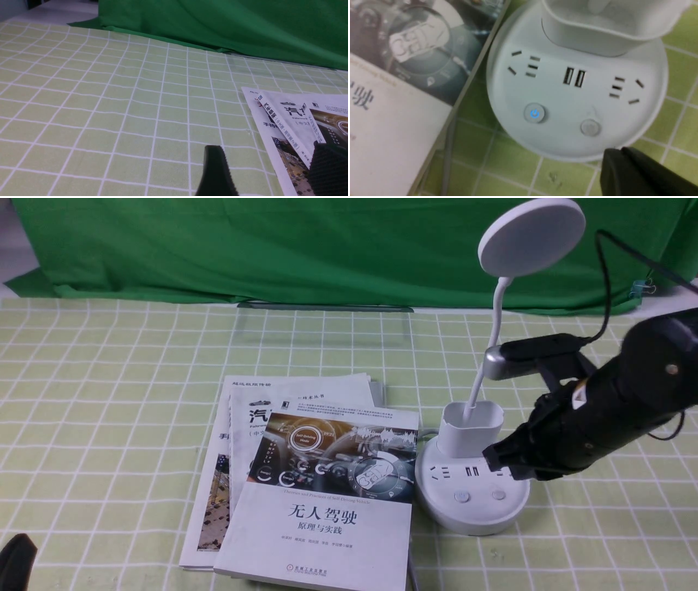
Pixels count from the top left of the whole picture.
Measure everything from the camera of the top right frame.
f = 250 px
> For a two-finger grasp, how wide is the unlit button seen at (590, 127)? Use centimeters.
That'd be about 1.6 centimeters.
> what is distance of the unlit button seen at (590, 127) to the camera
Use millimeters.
Maybe 190 millimeters.
